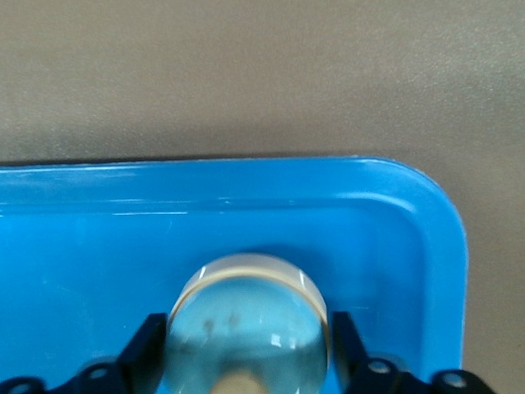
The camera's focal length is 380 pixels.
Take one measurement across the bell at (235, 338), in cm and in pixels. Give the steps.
Physical span ≈ 5.9 cm
Edge pixels: (166, 338), (331, 338)
Span in pixels = 331 − 166 = 165 px
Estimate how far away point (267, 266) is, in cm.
14.2
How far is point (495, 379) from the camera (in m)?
0.173
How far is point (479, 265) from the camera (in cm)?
16.4
